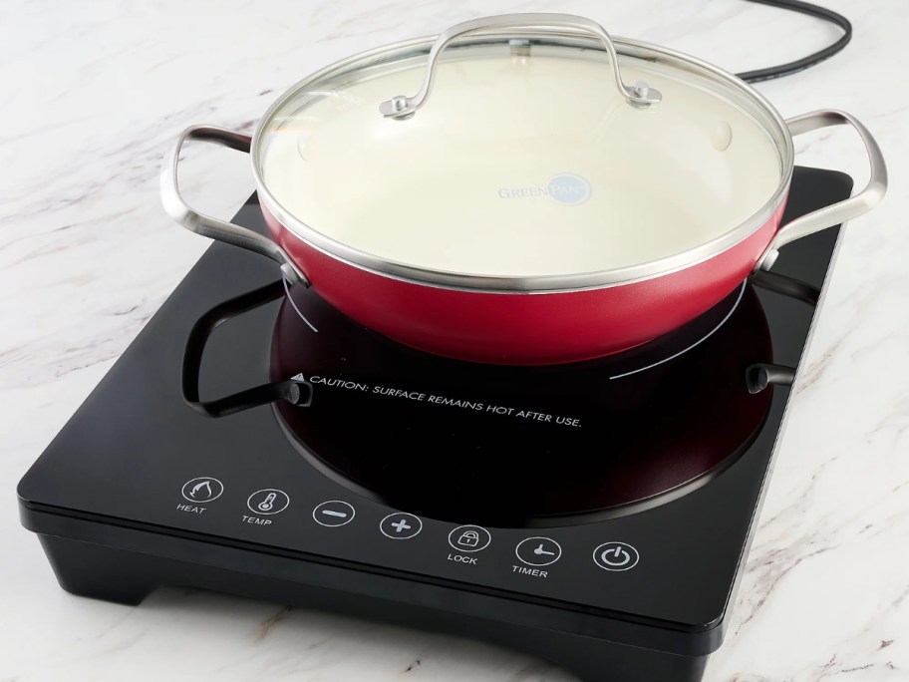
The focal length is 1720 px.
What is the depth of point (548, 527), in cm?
78.8
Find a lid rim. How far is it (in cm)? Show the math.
Pixel: (541, 280)
Endpoints: (262, 200), (792, 169)
Span in pixels = sqrt((792 - 262)^2 + (200 - 169)^2) = 531 px
Real span: about 25.3 cm
Distance from the camera = focal length * real span / span in pixels = 1720 * 25.3 / 531 = 82.0 cm
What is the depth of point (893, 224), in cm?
106.5
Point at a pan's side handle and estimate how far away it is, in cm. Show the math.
Pixel: (840, 206)
Endpoints: (768, 268), (862, 125)
Span in pixels = sqrt((862 - 768)^2 + (268 - 125)^2) = 171 px
Real span: about 8.8 cm
Distance from the camera = focal length * real span / span in pixels = 1720 * 8.8 / 171 = 88.5 cm
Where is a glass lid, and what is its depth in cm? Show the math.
Pixel: (521, 155)
Endpoints: (254, 155), (788, 151)
Span in pixels = sqrt((788 - 254)^2 + (155 - 151)^2) = 534 px
Real span: about 29.5 cm
Distance from the camera = focal length * real span / span in pixels = 1720 * 29.5 / 534 = 95.0 cm
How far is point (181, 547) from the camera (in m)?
0.79
